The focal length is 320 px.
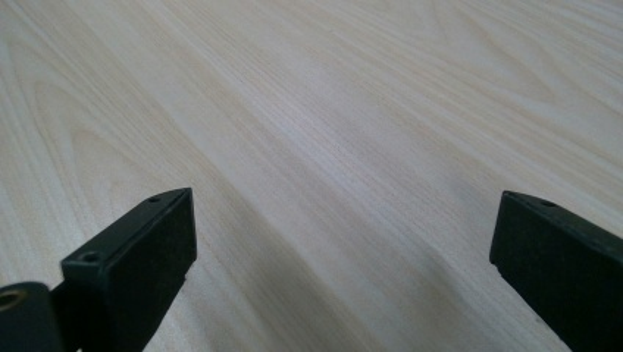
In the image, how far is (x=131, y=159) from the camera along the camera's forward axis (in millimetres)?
142

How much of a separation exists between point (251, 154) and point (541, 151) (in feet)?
0.409

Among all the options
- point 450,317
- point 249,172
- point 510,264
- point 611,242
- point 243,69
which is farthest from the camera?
point 243,69

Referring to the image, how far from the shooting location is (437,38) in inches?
6.53

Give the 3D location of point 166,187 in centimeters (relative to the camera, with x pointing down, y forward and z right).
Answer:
(0.5, 13.6, -6.1)

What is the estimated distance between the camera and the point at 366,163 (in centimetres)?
13.7

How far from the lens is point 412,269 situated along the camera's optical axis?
11.8 centimetres

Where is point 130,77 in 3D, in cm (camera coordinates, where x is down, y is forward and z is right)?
(-5.1, 16.3, -9.3)

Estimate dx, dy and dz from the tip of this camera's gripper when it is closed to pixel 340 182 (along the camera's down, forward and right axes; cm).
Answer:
(-0.4, 2.1, 0.3)

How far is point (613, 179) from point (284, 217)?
0.134m

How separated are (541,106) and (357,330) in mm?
129

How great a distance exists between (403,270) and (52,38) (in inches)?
8.68

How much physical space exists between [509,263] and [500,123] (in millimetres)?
82

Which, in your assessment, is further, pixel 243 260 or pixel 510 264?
pixel 243 260

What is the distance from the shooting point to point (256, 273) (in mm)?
119

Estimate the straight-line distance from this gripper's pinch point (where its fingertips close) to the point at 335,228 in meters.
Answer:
0.019

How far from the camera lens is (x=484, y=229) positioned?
0.123 metres

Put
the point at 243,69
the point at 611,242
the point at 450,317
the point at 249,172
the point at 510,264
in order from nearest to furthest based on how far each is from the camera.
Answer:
the point at 611,242 → the point at 510,264 → the point at 450,317 → the point at 249,172 → the point at 243,69

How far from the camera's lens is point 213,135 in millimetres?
146

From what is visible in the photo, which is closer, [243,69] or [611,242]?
[611,242]

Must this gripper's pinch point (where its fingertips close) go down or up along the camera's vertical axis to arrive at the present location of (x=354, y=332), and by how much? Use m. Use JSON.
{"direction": "down", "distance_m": 0.047}

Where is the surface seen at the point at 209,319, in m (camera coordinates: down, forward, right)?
(0.051, 0.113, -0.036)

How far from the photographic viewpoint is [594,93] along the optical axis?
147mm

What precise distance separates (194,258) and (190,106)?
89 mm

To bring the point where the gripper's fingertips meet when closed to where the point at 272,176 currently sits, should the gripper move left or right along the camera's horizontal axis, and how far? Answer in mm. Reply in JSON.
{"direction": "left", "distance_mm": 25}

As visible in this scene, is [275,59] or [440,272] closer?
[440,272]

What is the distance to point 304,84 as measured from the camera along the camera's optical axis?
0.513ft
